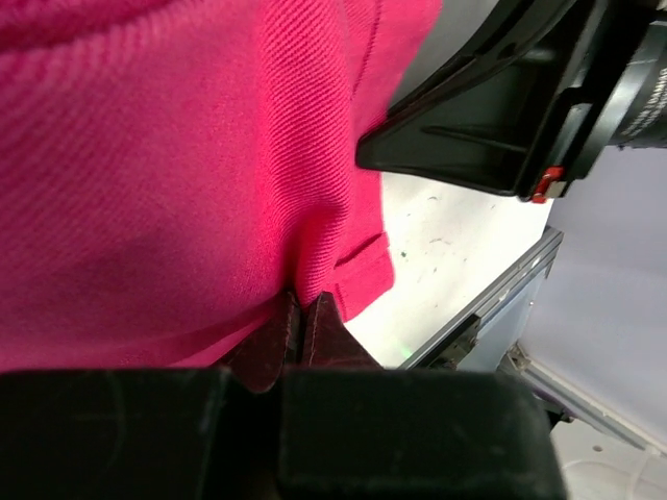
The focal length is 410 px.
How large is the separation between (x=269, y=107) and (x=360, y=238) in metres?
0.130

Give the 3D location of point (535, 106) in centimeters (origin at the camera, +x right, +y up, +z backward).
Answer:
(9.4, 6.6, -18.1)

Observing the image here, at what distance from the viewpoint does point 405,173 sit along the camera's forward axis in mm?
207

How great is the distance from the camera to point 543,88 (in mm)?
176

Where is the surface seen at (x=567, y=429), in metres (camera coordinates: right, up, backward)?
(0.212, -0.154, -0.354)

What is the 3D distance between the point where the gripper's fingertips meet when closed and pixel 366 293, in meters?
0.106

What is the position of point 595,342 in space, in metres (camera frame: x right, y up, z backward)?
(0.412, -0.135, -0.618)

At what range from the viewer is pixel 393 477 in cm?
2.9

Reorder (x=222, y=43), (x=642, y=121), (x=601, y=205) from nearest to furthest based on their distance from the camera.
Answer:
1. (x=222, y=43)
2. (x=642, y=121)
3. (x=601, y=205)

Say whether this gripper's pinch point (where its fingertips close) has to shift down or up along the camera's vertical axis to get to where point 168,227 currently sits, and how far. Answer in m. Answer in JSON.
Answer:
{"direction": "up", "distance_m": 0.024}

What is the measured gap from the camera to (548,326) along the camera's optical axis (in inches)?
26.45

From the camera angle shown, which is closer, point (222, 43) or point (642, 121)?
point (222, 43)

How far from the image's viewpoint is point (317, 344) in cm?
9.2

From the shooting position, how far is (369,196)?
22.2cm

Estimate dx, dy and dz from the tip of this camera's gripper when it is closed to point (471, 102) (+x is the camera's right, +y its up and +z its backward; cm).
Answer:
(7.2, 8.6, -3.6)

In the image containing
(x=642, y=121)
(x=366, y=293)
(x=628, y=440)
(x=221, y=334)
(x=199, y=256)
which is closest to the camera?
(x=199, y=256)

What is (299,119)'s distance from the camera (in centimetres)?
11.2

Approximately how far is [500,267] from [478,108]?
1.072 ft

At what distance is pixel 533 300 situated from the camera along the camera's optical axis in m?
0.660

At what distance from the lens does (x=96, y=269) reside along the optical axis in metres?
0.102

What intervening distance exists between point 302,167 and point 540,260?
54.3 cm

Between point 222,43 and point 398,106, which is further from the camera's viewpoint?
point 398,106

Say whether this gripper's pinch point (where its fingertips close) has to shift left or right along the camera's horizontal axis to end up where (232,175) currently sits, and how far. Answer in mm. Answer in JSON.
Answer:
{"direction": "left", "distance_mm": 20}

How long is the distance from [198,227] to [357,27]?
0.091m

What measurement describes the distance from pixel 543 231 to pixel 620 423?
35.4 centimetres

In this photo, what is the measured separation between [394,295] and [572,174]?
16.6 centimetres

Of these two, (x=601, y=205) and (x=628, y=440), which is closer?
(x=601, y=205)
